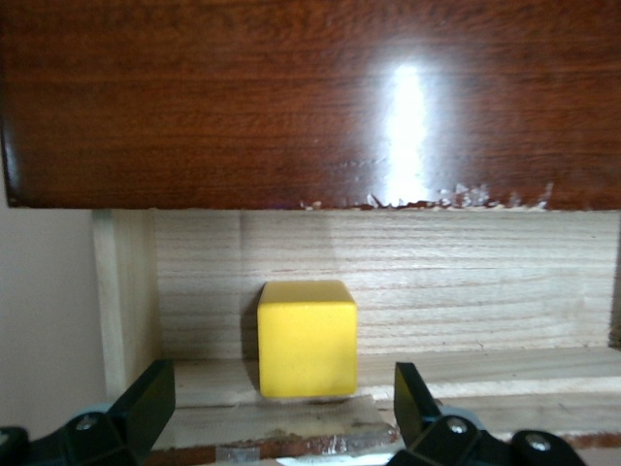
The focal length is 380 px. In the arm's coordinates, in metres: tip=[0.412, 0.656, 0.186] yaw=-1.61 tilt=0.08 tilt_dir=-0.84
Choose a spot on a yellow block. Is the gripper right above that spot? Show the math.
Yellow block: at (307, 317)
Where the gripper would land: (288, 355)
Gap right in the picture ~ 0.009 m
Gap up in the picture ~ 0.018 m
Picture right, in the arm's axes = (cos(yaw), sin(yaw)) = (cos(-1.61), sin(-1.61)) = (-0.039, -0.999)
Picture up, in the arm's axes = (-sin(yaw), cos(yaw)) = (0.999, -0.039)
Move = gap right * picture right + gap up * picture up = 0.009 * (-0.039, -0.999) + 0.018 * (0.999, -0.039) = (0.018, -0.010) m
New position = tip + move = (0.412, 0.656) + (0.018, -0.010) = (0.430, 0.646) m
Length of the move = sqrt(0.018**2 + (-0.010)**2) = 0.021 m
Lined up (within 0.02 m)? 0.021 >= 0.02, so no
